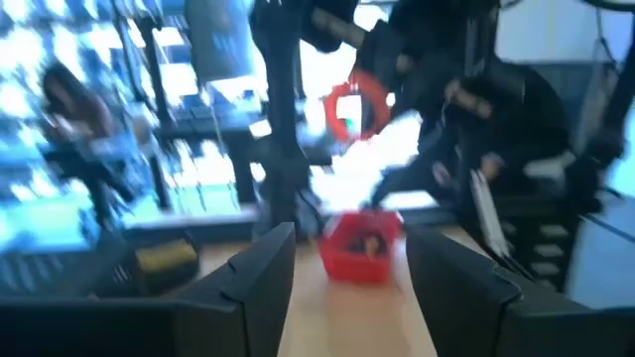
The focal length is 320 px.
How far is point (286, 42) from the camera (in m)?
0.50
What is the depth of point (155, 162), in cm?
212.0
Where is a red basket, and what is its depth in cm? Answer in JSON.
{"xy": [349, 267], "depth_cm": 47.9}
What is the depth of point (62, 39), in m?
2.60
